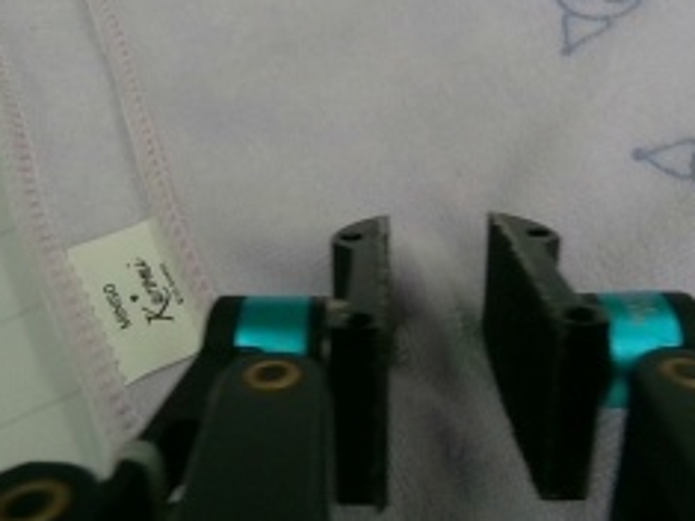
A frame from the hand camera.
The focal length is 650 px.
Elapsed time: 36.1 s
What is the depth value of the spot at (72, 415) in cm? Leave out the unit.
11.2

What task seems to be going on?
Handling a piece of fabric

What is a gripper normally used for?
It is used to grasp and hold objects.

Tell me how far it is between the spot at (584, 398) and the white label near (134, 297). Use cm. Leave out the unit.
8.5

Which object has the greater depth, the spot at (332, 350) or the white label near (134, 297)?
white label near (134, 297)

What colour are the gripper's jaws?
The jaws are black.

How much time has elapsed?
36.1 s

